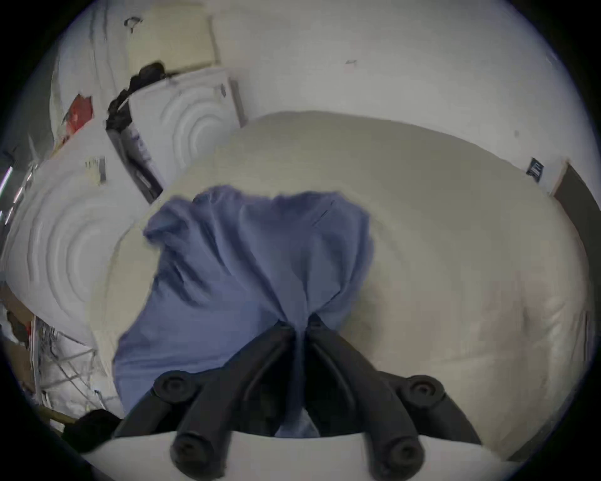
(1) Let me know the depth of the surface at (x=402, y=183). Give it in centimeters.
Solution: 31.8 cm
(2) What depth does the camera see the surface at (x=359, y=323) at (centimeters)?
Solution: 17.3 cm
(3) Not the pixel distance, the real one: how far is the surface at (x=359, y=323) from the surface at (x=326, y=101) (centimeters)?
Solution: 93.7 cm
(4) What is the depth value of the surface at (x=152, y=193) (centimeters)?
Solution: 49.2 cm
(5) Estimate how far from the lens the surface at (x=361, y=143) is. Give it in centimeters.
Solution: 46.5 cm
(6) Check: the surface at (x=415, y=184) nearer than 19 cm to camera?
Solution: nope
